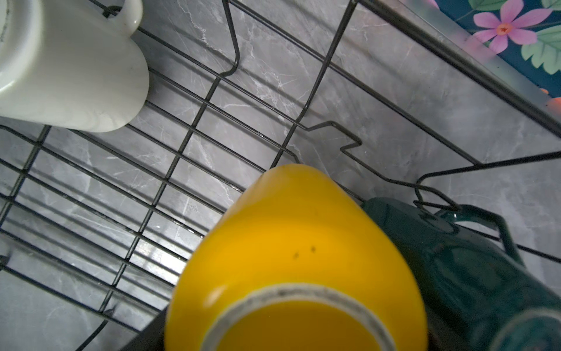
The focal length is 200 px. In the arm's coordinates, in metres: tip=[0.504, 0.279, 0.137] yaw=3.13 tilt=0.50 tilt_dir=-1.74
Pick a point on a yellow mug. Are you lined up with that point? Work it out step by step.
Yellow mug: pixel (297, 277)
Where the gripper would land: (281, 226)
Error right in the image ≈ -0.002 m
Error up in the image ≈ 0.022 m (measured in the arm's xy plane; from this camera angle, the point appears below the landing spot)
Image right, in the arm's axes = (cos(yaw), sin(yaw)) = (cos(3.13), sin(3.13)) = (-1.000, 0.012)
Image up, in the arm's axes = (-sin(yaw), cos(yaw)) = (-0.012, -1.000)
Move = error right * image right + error up * image up = -0.002 * (-1.000, 0.012) + 0.022 * (-0.012, -1.000) = (0.002, -0.022) m
Goal = tip + move = (0.504, 0.279) + (0.002, -0.022) = (0.506, 0.257) m
Length of the move = sqrt(0.002^2 + (-0.022)^2) = 0.022 m
Lined up (within 0.02 m)? 0.022 >= 0.02, so no
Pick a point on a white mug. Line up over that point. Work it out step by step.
White mug: pixel (74, 68)
Where the gripper would land: (281, 226)
Error right in the image ≈ -0.123 m
Error up in the image ≈ 0.104 m
Image right, in the arm's axes = (cos(yaw), sin(yaw)) = (cos(3.13), sin(3.13)) = (-1.000, 0.012)
Image up, in the arm's axes = (-sin(yaw), cos(yaw)) = (-0.012, -1.000)
Move = error right * image right + error up * image up = -0.123 * (-1.000, 0.012) + 0.104 * (-0.012, -1.000) = (0.122, -0.105) m
Goal = tip + move = (0.504, 0.279) + (0.122, -0.105) = (0.626, 0.174) m
Length of the move = sqrt(0.122^2 + (-0.105)^2) = 0.161 m
Lined up already (within 0.02 m)? 0.161 >= 0.02, so no
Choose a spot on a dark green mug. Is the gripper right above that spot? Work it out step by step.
Dark green mug: pixel (491, 309)
Where the gripper would land: (281, 226)
Error right in the image ≈ 0.077 m
Error up in the image ≈ 0.000 m
Image right, in the arm's axes = (cos(yaw), sin(yaw)) = (cos(3.13), sin(3.13)) = (-1.000, 0.012)
Image up, in the arm's axes = (-sin(yaw), cos(yaw)) = (-0.012, -1.000)
Move = error right * image right + error up * image up = 0.077 * (-1.000, 0.012) + 0.000 * (-0.012, -1.000) = (-0.077, 0.001) m
Goal = tip + move = (0.504, 0.279) + (-0.077, 0.001) = (0.427, 0.280) m
Length of the move = sqrt((-0.077)^2 + 0.001^2) = 0.077 m
Lined up (within 0.02 m)? 0.077 >= 0.02, so no
